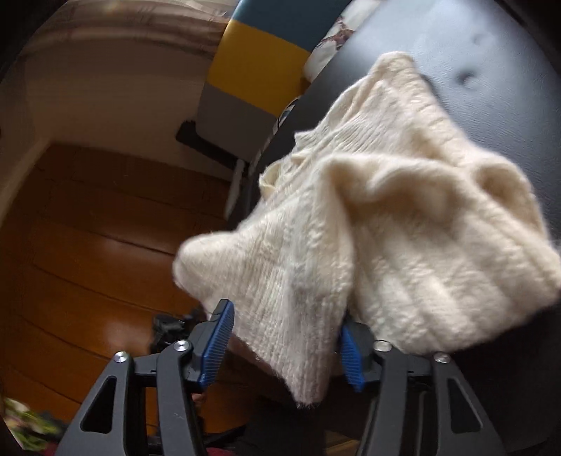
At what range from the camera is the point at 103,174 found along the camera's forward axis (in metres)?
1.24

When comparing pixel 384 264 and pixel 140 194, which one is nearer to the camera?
pixel 384 264

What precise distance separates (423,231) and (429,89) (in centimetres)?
11.6

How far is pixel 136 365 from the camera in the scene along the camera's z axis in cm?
6.3

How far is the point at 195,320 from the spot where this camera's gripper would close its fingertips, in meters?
0.34

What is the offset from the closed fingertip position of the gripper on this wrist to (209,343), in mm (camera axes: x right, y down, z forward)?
(-29, 3, -50)

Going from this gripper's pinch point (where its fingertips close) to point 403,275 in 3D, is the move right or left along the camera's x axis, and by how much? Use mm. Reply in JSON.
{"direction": "right", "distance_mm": 59}

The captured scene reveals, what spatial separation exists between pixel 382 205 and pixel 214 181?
6.071 feet

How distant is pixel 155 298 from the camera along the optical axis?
1.18 meters

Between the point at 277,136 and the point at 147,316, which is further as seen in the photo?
the point at 147,316

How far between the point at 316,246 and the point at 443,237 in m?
0.06

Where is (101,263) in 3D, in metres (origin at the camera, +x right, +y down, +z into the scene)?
(-1.142, 0.110, 1.049)

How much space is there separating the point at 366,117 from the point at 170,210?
5.226 feet

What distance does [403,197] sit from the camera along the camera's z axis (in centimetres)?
9.4

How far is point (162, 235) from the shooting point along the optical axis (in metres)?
1.36

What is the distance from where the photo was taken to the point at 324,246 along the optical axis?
0.340ft

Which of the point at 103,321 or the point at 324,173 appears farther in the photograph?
the point at 103,321

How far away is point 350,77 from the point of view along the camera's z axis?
0.24m

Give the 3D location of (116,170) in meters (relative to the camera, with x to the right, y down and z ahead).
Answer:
(-1.309, -0.614, 1.316)

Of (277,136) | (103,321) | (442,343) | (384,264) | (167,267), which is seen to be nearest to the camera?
(442,343)

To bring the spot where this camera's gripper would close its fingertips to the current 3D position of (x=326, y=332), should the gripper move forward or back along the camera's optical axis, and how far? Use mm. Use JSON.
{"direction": "back", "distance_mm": 32}

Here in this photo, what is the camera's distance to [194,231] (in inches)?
59.19

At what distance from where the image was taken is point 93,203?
1137 mm

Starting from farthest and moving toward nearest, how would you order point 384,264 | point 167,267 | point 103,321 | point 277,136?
point 167,267 > point 103,321 > point 277,136 > point 384,264

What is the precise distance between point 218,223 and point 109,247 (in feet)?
2.80

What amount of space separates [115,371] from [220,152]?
1445 mm

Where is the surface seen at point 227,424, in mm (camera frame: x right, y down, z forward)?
(-280, 962, 856)
